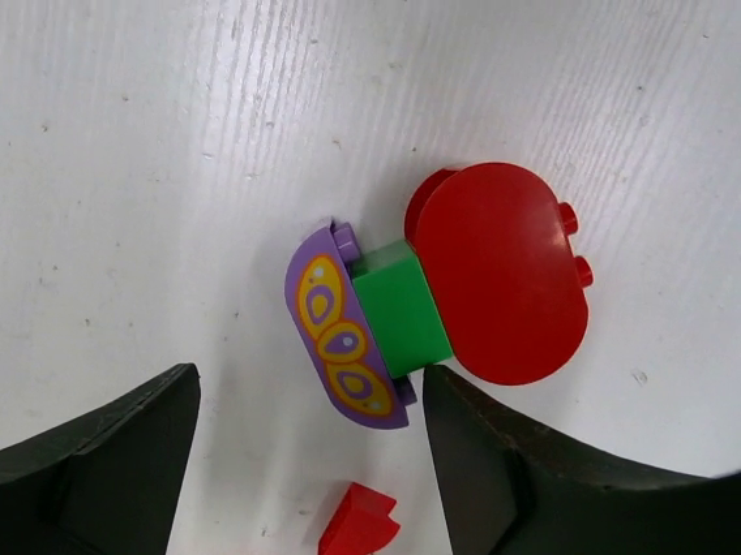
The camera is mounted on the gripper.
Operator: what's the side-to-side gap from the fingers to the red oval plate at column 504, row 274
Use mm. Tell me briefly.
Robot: Close to 53 mm right.
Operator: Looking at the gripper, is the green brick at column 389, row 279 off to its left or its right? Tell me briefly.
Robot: Right for the green brick at column 389, row 279.
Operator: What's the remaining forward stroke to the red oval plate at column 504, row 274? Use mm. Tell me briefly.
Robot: Still 13 mm.
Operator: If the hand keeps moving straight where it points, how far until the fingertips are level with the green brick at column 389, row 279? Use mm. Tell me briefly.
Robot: Still 13 mm.
